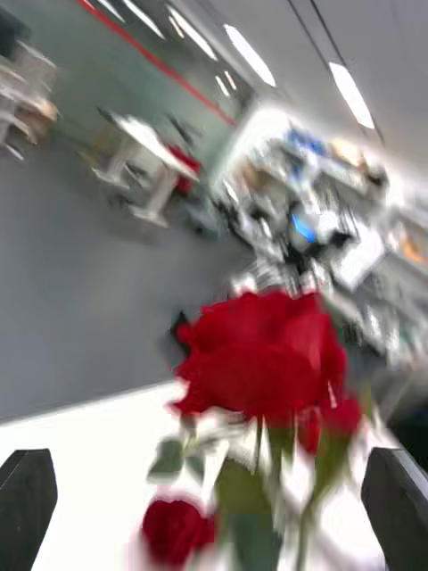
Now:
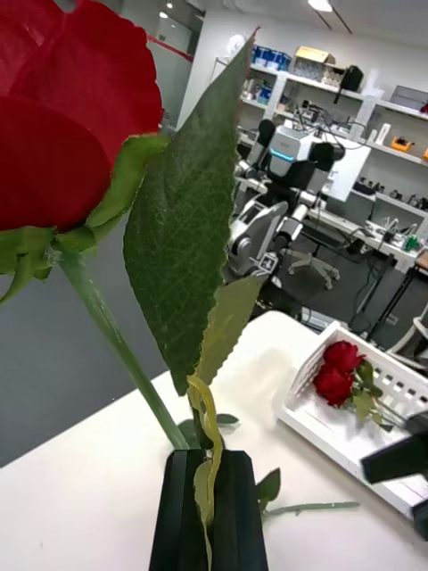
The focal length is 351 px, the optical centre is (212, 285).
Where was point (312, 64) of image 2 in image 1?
[346, 165]
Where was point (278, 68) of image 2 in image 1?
[314, 158]
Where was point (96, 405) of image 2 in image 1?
hidden
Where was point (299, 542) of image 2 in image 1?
out of view
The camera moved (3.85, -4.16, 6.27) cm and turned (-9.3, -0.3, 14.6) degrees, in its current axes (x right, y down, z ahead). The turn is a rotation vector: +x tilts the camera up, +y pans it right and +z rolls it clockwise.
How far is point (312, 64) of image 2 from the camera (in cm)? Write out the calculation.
Match in image 1: (346, 165)
Lens distortion: small
With the camera's turn undone = (346, 165) rotated by (9.3, 0.3, -14.6) degrees = (314, 63)
Shift in x = 314 - 312 = 2 px, too small to triangulate
Depth by eye ≈ 507.6 cm
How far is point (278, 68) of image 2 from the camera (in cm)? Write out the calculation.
Match in image 1: (314, 158)
Lens distortion: small
With the camera's turn undone = (314, 158) rotated by (9.3, 0.3, -14.6) degrees = (279, 65)
Shift in y = 65 - 68 = -3 px, too small to triangulate
Depth by eye ≈ 516.4 cm
